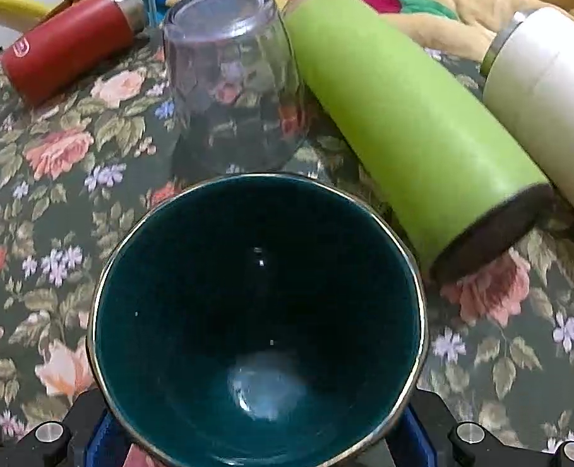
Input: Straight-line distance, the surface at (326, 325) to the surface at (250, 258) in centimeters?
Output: 3.2 centimeters.
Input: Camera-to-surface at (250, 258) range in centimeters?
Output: 11.2 centimeters.
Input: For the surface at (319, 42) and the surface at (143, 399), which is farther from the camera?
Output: The surface at (319, 42).
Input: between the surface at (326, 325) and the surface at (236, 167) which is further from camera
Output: The surface at (236, 167).
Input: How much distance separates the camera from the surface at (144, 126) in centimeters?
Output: 23.8 centimeters.
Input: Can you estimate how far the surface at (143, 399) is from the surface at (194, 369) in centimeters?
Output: 2.9 centimeters.
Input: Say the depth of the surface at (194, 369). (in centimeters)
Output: 11.2 centimeters.
